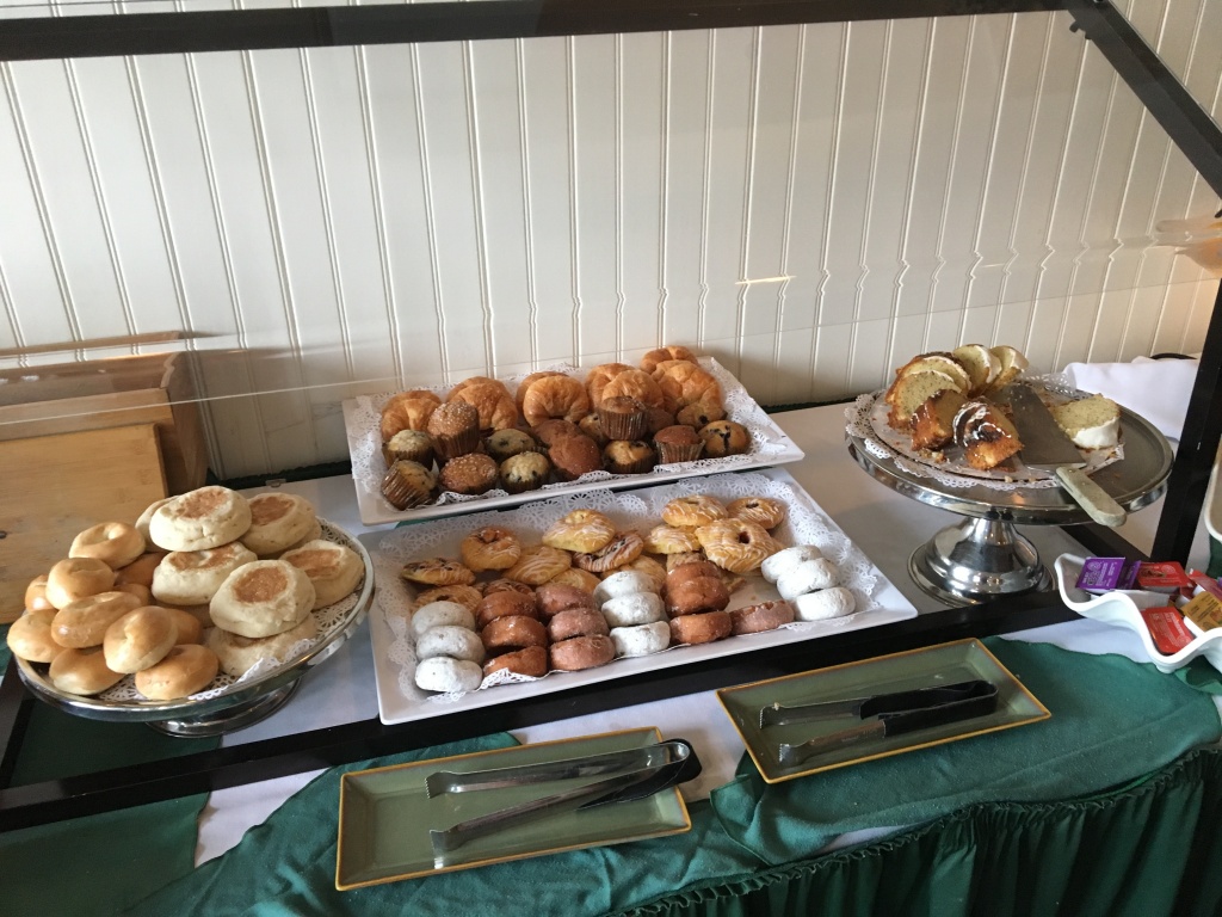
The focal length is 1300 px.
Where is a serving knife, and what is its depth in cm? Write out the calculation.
Position in the image: (1059, 455)
Edges: (1006, 387), (1115, 527)
Apparent span = √((1115 - 1006)² + (527 - 387)²) = 177 px
True span ≈ 16.9 cm
Depth = focal length × true span / apparent span = 1300 × 16.9 / 177 = 124.1 cm
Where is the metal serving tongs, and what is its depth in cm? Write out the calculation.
Position in the image: (571, 800)
Edges: (434, 844), (698, 761)
Apparent span = √((698 - 434)² + (844 - 761)²) = 277 px
True span ≈ 22.0 cm
Depth = focal length × true span / apparent span = 1300 × 22.0 / 277 = 103.2 cm
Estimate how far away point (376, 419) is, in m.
1.429
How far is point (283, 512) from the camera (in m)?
1.146
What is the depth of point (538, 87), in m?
1.332
